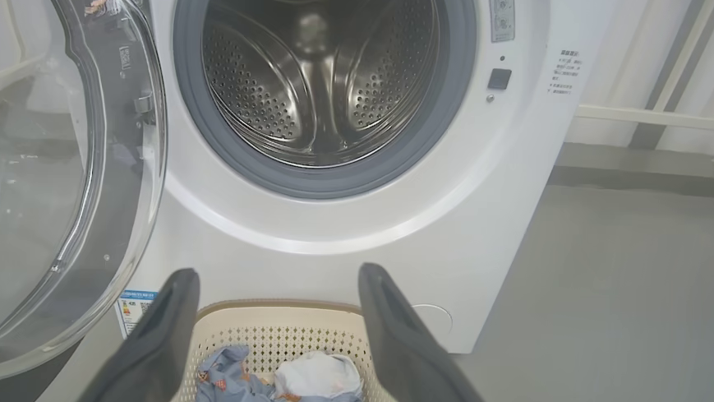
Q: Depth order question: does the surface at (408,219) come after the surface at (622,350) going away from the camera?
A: no
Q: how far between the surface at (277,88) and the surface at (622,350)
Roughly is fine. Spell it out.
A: seventy-six centimetres
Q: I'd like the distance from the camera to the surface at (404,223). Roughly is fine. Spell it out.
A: fifty-seven centimetres
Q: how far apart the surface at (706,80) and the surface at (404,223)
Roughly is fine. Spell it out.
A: one hundred forty-two centimetres
